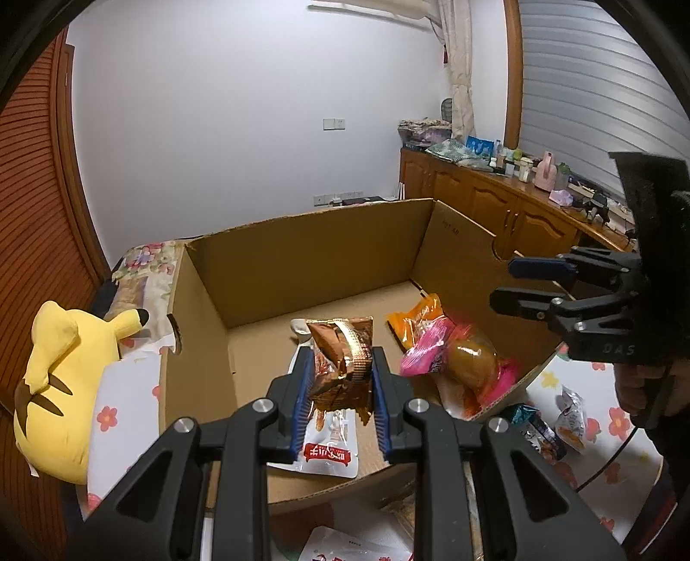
**Question:** Estimate the true distance between the surface at x=334, y=440 and the cardboard box @ x=302, y=259. I need it in inches. Number only.
**Answer:** 7.5

**Question:** Does the brown foil snack packet @ x=340, y=367 appear closer to the camera than the orange packet @ x=416, y=321 in this picture?
**Answer:** yes

**Question:** Based on this photo, what's the distance between the brown foil snack packet @ x=340, y=367 and the white chicken-foot packet @ x=330, y=453? I need it in inches. Number only.
**Answer:** 4.9

**Question:** The cardboard box @ x=302, y=259 or the white chicken-foot packet @ x=330, y=453: which one is farther away from the camera?
**Answer:** cardboard box

**Question:** How far into the scene is the surface at x=399, y=501, counting from the camera? I need it in inches. Number only.
**Answer:** 5.7

